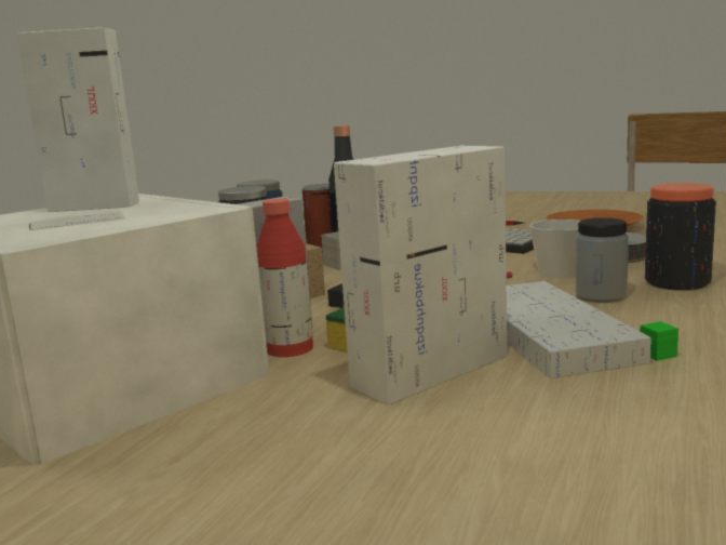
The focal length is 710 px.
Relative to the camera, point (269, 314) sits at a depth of 80 cm.
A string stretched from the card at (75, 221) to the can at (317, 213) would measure 66 cm.
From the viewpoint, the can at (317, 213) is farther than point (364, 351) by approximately 64 cm.
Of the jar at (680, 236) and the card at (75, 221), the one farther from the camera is the jar.
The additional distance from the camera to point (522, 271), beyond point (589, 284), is 18 cm.
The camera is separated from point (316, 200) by 132 cm.
